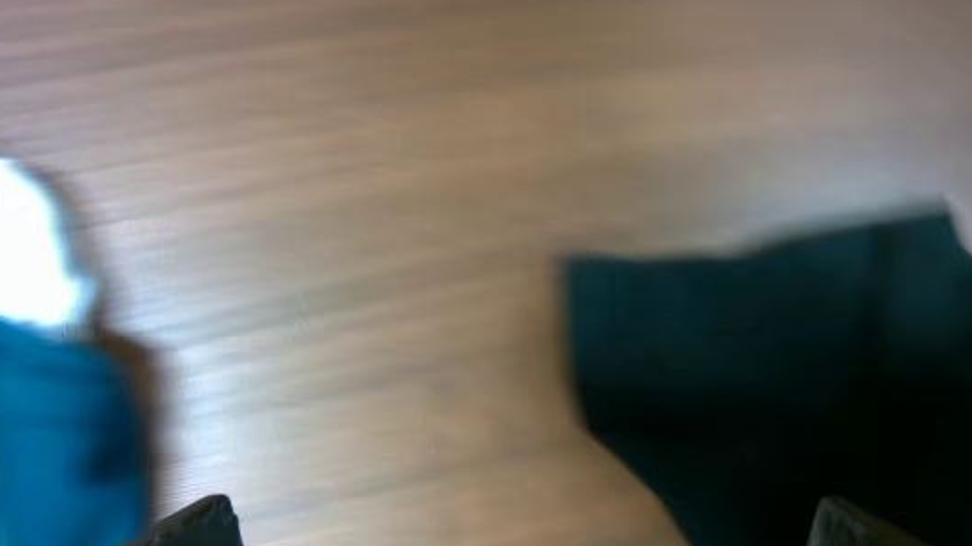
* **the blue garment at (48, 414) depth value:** 9.4 inches.
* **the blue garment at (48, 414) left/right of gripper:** Left.
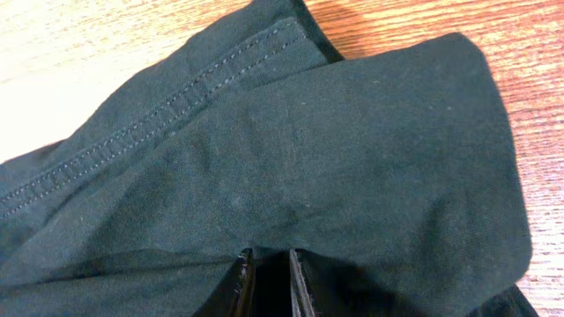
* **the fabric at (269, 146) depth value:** 4.8 inches.
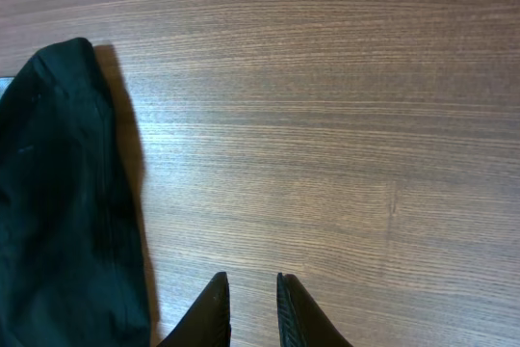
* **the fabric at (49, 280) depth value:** 14.8 inches.
